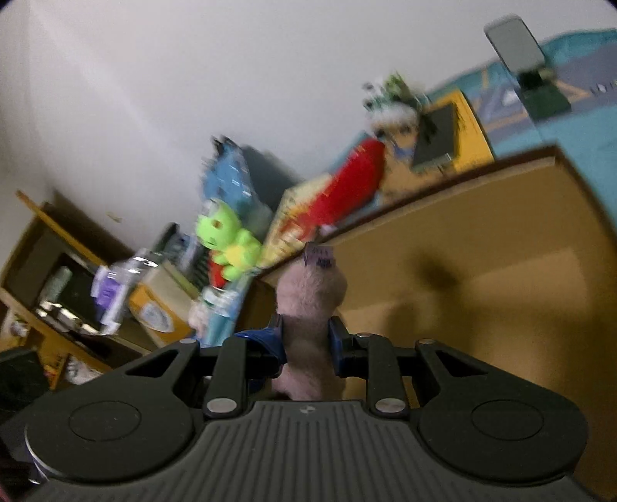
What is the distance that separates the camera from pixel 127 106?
0.65 metres

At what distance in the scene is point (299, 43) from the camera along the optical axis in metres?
0.43

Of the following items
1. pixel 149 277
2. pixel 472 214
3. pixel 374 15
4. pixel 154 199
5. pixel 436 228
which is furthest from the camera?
pixel 154 199

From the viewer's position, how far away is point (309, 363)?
117 millimetres

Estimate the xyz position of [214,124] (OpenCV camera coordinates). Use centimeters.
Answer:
(-24.0, -31.9, 65.2)

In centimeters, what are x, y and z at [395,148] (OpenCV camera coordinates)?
(14.8, -17.7, 46.0)

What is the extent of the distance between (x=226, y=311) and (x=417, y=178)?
42.2cm

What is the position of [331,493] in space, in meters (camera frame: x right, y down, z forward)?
(0.003, 0.039, 0.034)

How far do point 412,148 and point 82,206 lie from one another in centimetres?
183.1

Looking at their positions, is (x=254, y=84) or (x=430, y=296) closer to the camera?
(x=430, y=296)

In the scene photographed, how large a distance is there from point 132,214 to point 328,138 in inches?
42.85

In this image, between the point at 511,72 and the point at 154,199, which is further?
the point at 154,199

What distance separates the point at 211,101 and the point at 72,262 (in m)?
3.59

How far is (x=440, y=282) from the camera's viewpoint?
250 mm

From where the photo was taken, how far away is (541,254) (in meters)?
0.18

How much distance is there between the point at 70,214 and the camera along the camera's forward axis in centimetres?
157.6

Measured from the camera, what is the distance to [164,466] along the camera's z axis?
0.04m

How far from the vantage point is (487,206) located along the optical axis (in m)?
0.18

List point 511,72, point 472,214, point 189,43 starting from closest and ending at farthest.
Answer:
point 472,214 < point 511,72 < point 189,43

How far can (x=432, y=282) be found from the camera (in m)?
0.25

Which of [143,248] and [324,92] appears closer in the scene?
[324,92]

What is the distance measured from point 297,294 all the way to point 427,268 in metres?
0.16

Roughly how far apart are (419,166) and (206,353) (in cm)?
36.7
